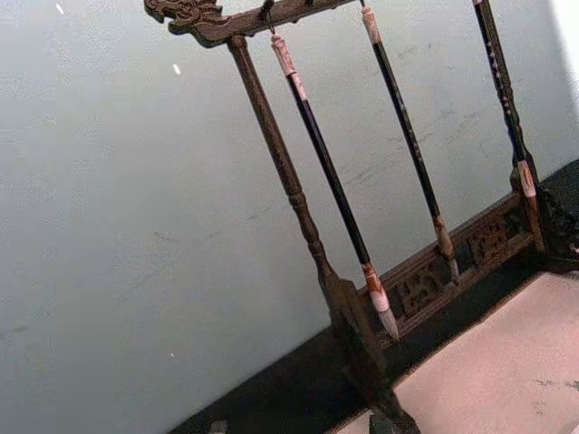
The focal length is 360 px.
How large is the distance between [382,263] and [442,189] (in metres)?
0.13

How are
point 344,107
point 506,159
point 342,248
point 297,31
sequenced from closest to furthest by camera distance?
1. point 297,31
2. point 344,107
3. point 342,248
4. point 506,159

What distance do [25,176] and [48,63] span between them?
107 millimetres

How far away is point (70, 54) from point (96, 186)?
0.12 metres

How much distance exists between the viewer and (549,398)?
249 mm

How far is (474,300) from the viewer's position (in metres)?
0.32

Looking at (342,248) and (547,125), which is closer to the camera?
(342,248)

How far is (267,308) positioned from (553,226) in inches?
12.34

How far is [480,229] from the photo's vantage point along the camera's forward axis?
0.31 metres

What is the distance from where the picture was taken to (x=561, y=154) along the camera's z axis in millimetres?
566

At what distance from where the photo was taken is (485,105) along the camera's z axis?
498 mm

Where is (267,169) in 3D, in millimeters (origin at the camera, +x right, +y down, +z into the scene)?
(-26, -55, 412)

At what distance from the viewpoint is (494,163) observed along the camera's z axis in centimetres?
52.1

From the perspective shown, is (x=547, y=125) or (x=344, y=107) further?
(x=547, y=125)

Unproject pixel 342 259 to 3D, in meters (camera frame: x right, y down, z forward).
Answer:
(0.069, 0.056, 0.469)

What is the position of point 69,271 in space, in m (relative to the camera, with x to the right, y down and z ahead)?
(-0.225, 0.056, 0.365)

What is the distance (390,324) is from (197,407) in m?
0.29

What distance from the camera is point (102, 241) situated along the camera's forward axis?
14.56 inches

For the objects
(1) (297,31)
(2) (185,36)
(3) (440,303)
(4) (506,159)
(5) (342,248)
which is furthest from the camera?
(4) (506,159)

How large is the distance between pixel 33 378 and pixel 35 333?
5.2 centimetres

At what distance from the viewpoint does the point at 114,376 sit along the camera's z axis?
0.40 m

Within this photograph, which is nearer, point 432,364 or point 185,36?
point 432,364

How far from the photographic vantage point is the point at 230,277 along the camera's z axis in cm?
42.4
